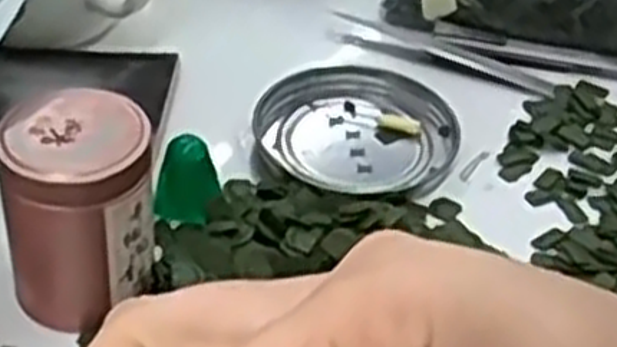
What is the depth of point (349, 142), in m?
0.430
